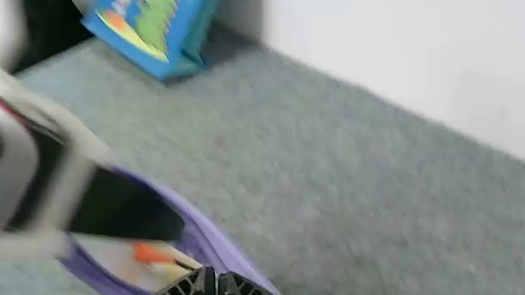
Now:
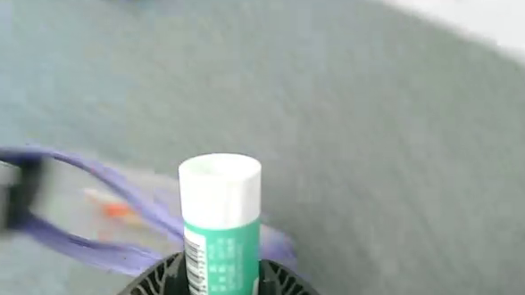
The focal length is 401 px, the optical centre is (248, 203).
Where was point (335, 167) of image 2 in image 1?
[351, 244]
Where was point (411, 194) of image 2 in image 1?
[433, 283]
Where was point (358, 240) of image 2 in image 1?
out of view
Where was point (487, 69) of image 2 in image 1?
[514, 166]
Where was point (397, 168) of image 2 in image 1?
[419, 254]
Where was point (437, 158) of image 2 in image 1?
[461, 248]
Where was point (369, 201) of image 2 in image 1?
[387, 285]
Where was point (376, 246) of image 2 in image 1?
out of view
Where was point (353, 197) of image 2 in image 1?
[369, 278]
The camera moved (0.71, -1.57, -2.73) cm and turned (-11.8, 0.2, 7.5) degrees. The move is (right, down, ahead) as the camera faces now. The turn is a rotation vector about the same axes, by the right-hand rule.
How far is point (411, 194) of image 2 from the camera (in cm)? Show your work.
Match in image 1: (433, 283)
Lens distortion: small
Corrected for the turn = (433, 283) rotated by (11.8, -0.2, -7.5) degrees = (432, 175)
Parallax in x = 432 - 411 = 21 px
Pixels from centre = 432 - 248 = 184 px
Depth = (focal length * move right - pixels from centre * move ahead) / parallax = (401 * 0.71 - 184 * (-2.73)) / 21 = (284.71 - (-502.32)) / 21 = 787.03 / 21 = 37.5 cm
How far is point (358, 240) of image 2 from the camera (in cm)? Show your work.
Match in image 1: out of view, so can't triangulate
Depth by eye ≈ 36.1 cm
